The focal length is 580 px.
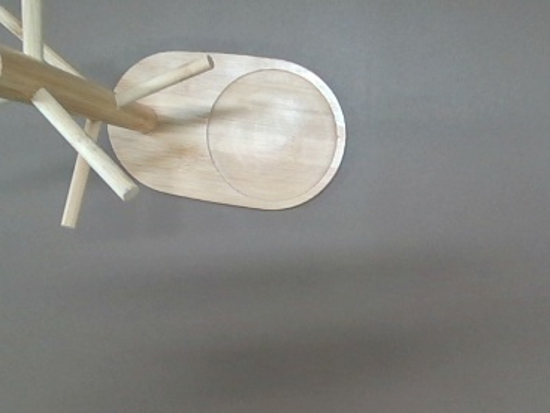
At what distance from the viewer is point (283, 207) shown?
552 millimetres

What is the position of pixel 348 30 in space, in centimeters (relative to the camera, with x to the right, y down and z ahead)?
(6.8, -15.9, 54.5)

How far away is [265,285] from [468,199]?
21.2 cm

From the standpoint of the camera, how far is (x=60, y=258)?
56.9 cm

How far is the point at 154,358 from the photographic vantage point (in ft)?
1.874

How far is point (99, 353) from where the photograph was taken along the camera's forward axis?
57.3cm

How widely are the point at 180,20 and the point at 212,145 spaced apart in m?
0.116

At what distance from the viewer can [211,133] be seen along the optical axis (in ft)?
1.805

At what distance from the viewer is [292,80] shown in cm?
54.5

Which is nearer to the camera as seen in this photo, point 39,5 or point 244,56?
point 39,5

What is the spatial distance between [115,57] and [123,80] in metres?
0.021

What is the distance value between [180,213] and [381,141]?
0.203m

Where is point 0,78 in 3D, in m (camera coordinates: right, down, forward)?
(-0.123, -0.057, 0.275)

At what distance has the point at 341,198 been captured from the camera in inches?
21.81

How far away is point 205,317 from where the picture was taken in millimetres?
567

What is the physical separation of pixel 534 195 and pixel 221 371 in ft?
1.151

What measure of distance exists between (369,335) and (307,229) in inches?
4.83

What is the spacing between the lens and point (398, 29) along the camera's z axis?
543 millimetres

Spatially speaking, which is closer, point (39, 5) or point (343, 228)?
point (39, 5)

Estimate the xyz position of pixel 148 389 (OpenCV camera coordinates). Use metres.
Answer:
(-0.127, 0.184, 0.574)
